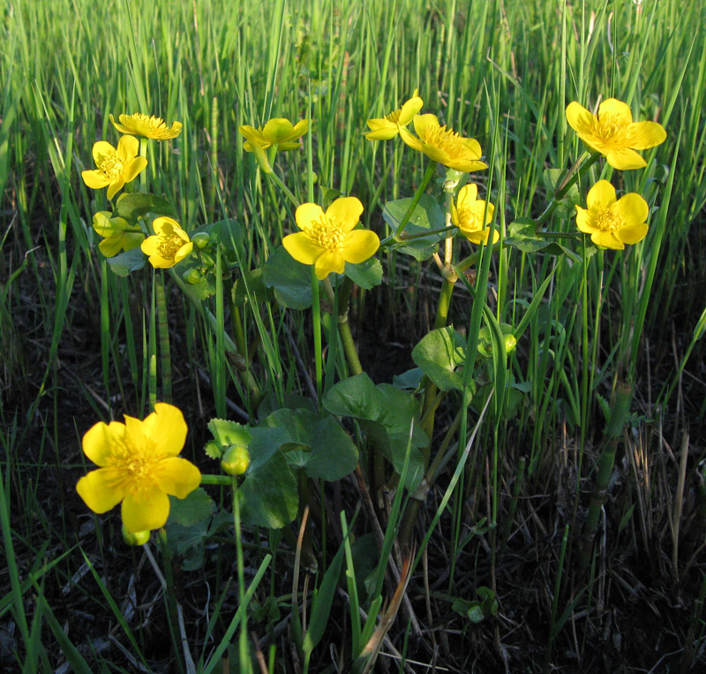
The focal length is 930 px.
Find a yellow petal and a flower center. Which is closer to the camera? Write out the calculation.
Yellow petal: at (166, 428), depth ≈ 29.9 cm
Flower center: at (445, 140), depth ≈ 36.1 cm
Depths: 29.9 < 36.1
Closer: yellow petal
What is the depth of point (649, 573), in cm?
43.5
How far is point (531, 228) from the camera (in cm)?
36.7
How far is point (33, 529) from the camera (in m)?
0.452
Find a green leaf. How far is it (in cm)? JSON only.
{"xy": [441, 357], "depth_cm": 37.8}
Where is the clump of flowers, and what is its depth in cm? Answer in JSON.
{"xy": [138, 468], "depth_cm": 29.5}
